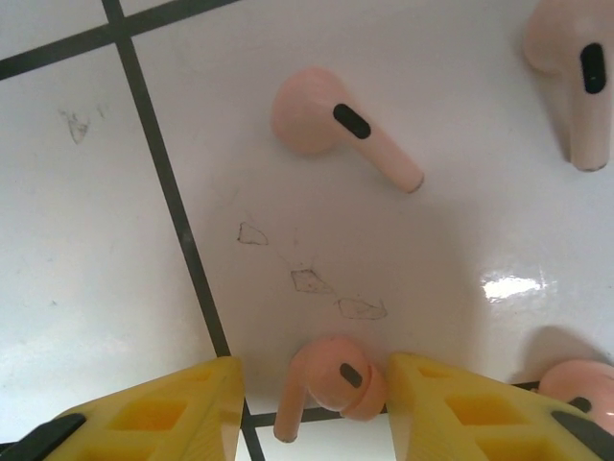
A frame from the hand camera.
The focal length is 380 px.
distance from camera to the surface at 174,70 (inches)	3.2
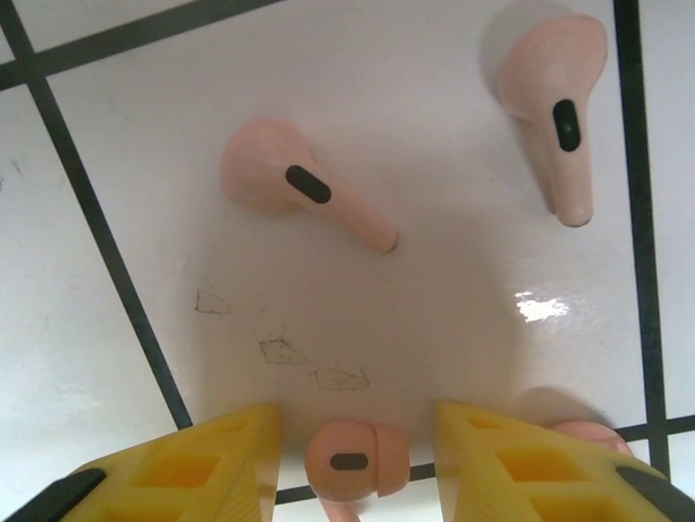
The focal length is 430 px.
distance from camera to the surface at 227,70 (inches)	2.9
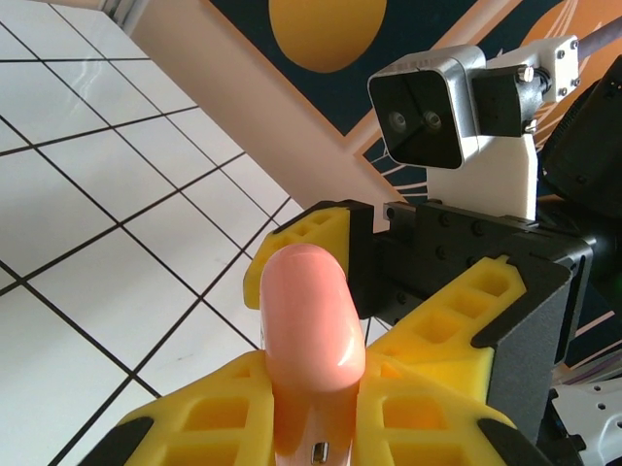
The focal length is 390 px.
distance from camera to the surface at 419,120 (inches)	6.0
